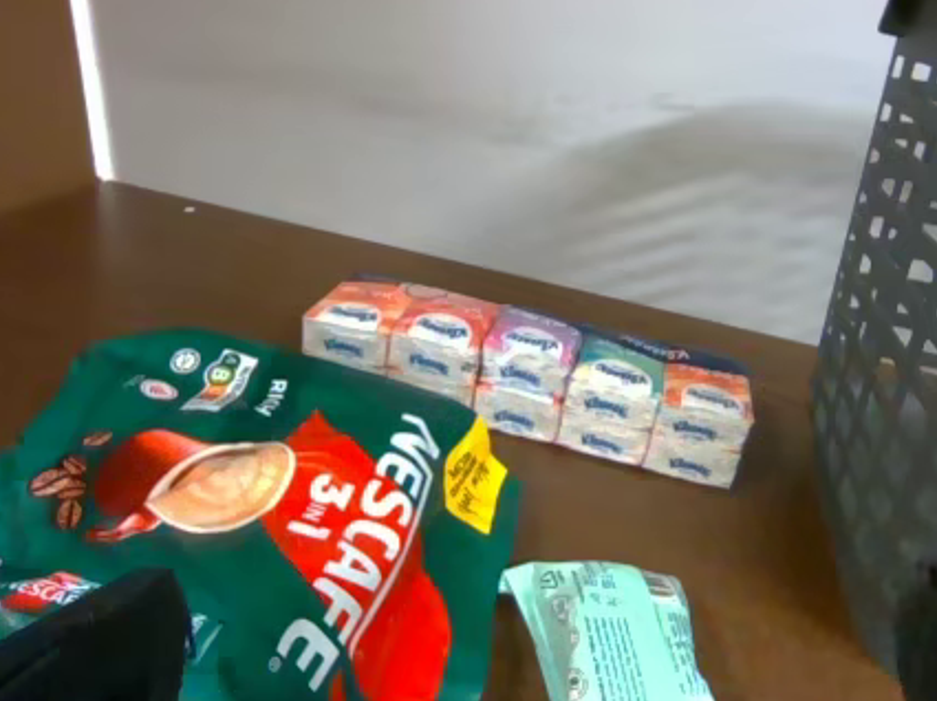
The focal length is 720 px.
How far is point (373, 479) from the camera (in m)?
0.281
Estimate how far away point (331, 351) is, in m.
0.419
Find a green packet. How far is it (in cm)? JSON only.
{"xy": [605, 611], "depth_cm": 27.9}
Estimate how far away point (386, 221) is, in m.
0.652
